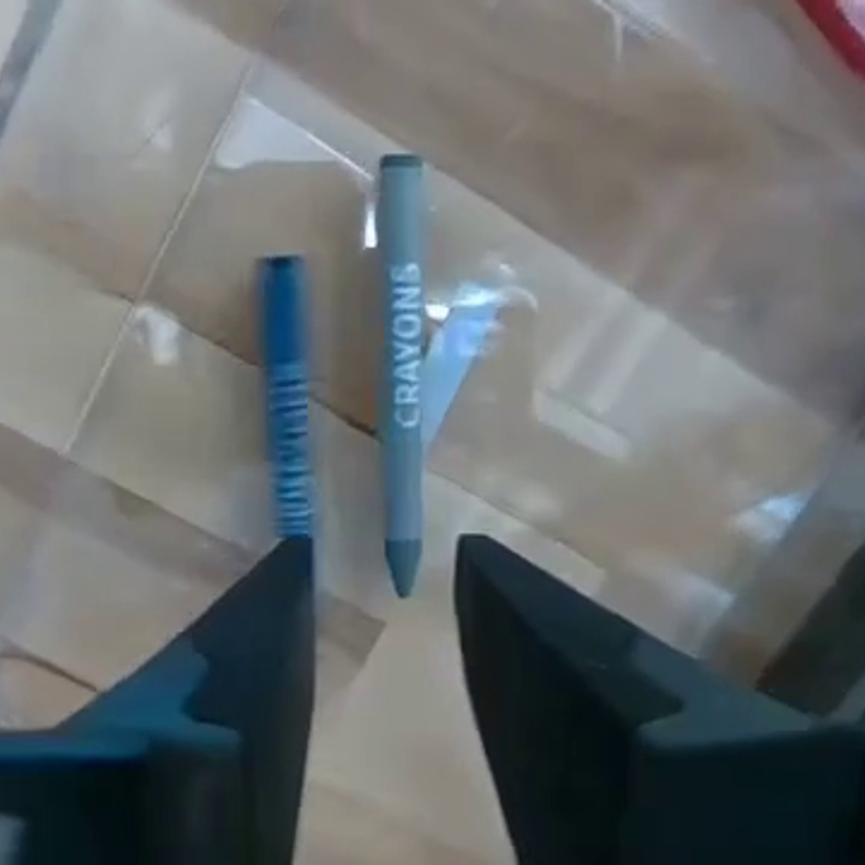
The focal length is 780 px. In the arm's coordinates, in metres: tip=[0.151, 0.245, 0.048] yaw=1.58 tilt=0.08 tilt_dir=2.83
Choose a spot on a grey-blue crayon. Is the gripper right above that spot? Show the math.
Grey-blue crayon: pixel (397, 361)
Where the gripper would land: (365, 443)
Offset right in the picture ≈ 0.006 m
Offset up in the picture ≈ 0.019 m
Picture right, in the arm's axes = (cos(yaw), sin(yaw)) = (cos(1.58), sin(1.58)) = (-0.009, 1.000)
Picture up, in the arm's axes = (-sin(yaw), cos(yaw)) = (-1.000, -0.009)
Move = offset right · picture right + offset up · picture up = 0.006 · (-0.009, 1.000) + 0.019 · (-1.000, -0.009) = (-0.019, 0.006) m
Target = tip + move = (0.151, 0.245) + (-0.019, 0.006) = (0.132, 0.251) m
Length of the move = √((-0.019)² + 0.006²) = 0.01992 m
Lined up (within 0.02 m)? 0.01992 < 0.02, so yes
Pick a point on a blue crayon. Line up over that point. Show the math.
Blue crayon: pixel (289, 395)
Where the gripper would land: (365, 443)
Offset right in the picture ≈ -0.016 m
Offset up in the picture ≈ 0.012 m
Picture right, in the arm's axes = (cos(yaw), sin(yaw)) = (cos(1.58), sin(1.58)) = (-0.009, 1.000)
Picture up, in the arm's axes = (-sin(yaw), cos(yaw)) = (-1.000, -0.009)
Move = offset right · picture right + offset up · picture up = -0.016 · (-0.009, 1.000) + 0.012 · (-1.000, -0.009) = (-0.012, -0.016) m
Target = tip + move = (0.151, 0.245) + (-0.012, -0.016) = (0.139, 0.229) m
Length of the move = √((-0.012)² + (-0.016)²) = 0.02000 m
Already lined up (within 0.02 m)? 0.02000 ≥ 0.02, so no
